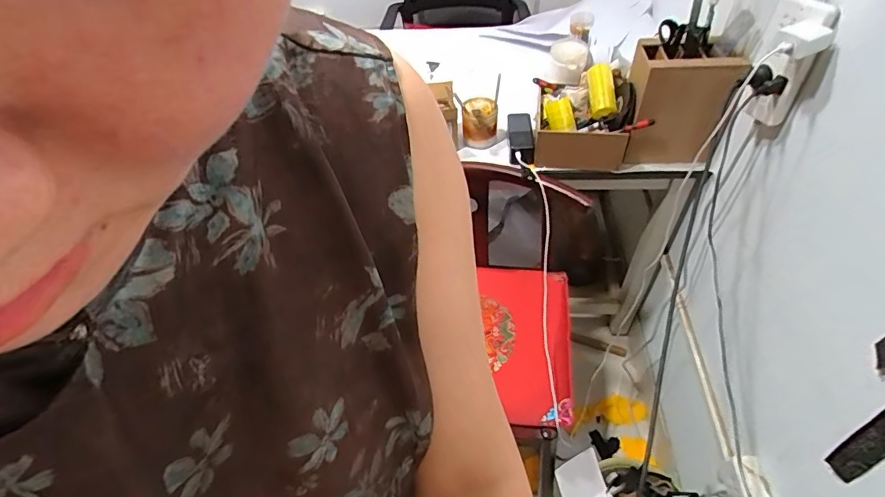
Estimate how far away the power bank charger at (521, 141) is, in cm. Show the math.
Edges: (523, 112), (527, 164)
Actual size ≈ 11.3 cm
Size in pixels = √((527 − 523)² + (164 − 112)²) = 52 px
Focal length ≈ 490 px
Depth = focal length × actual size / size in pixels = 490 × 11.3 / 52 = 106.5 cm
